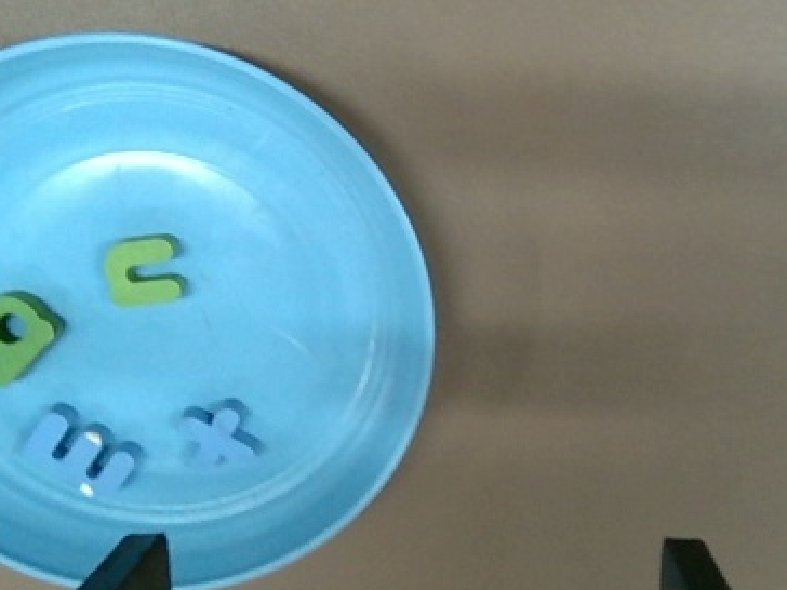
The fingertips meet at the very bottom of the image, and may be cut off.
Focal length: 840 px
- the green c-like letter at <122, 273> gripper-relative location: left: 0.109m; up: 0.049m; forward: 0.130m
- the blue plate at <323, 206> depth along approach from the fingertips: 0.138m
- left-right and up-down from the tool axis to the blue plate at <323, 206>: left: 0.041m; up: 0.072m
